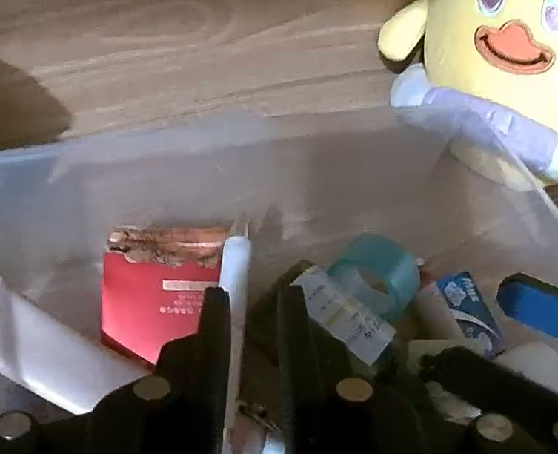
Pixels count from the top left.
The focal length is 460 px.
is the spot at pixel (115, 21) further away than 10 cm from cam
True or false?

true

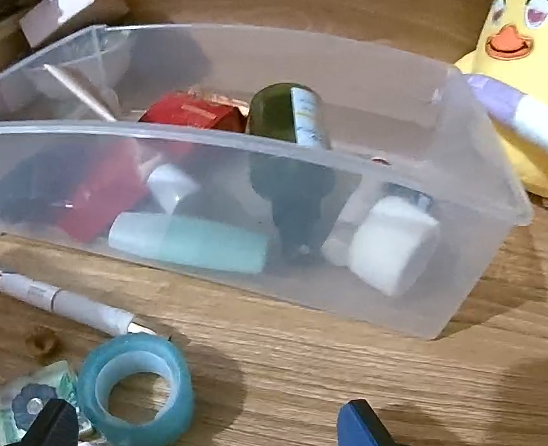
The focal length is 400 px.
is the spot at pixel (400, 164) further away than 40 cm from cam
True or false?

false

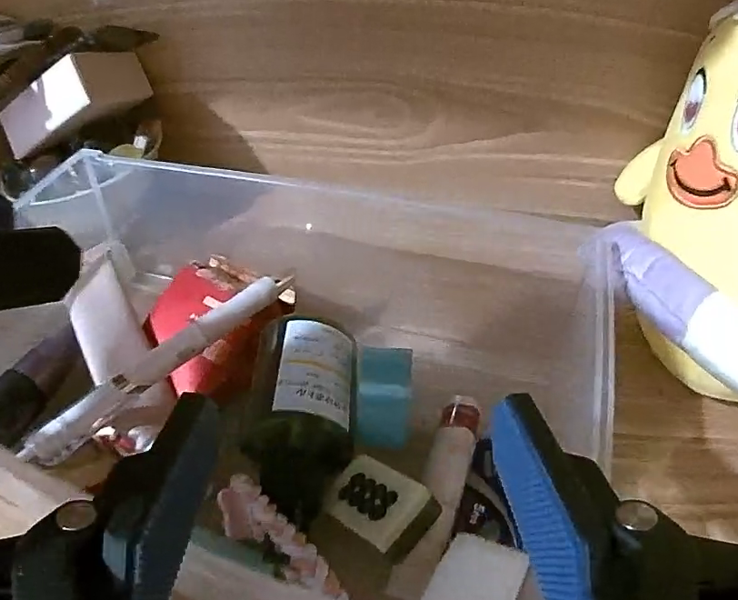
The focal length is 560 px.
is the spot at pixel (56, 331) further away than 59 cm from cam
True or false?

false

